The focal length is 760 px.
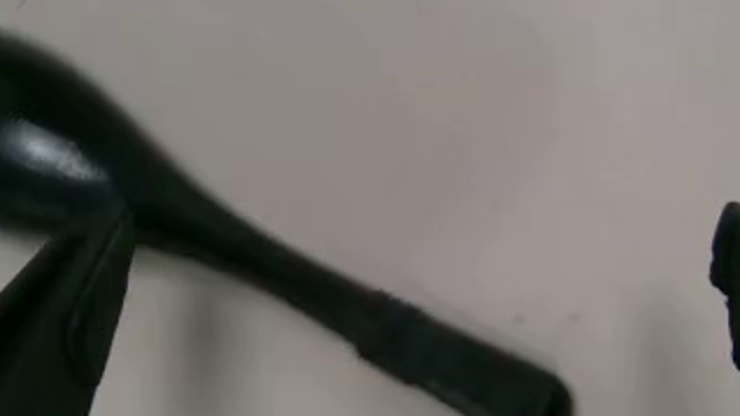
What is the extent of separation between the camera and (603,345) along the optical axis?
0.634ft

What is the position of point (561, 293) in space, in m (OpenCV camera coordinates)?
(0.049, 0.022, 0.193)

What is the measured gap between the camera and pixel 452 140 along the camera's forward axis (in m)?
0.192

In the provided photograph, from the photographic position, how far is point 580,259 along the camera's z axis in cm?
19.5

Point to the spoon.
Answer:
(5, 152)

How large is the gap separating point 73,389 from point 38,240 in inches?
3.13

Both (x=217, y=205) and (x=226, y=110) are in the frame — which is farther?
(x=226, y=110)

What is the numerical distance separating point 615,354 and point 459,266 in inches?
1.90

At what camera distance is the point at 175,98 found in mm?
177

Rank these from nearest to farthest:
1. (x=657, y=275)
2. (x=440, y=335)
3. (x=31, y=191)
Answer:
(x=31, y=191), (x=440, y=335), (x=657, y=275)

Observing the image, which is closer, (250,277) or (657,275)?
(250,277)

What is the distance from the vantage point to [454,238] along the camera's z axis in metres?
0.188

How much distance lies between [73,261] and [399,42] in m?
0.113

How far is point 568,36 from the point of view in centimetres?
20.4

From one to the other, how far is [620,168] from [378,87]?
69 millimetres

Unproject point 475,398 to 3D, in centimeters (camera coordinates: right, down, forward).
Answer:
(2.4, 4.5, 17.4)

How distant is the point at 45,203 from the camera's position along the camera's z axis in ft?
0.478

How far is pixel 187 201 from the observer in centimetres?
14.8
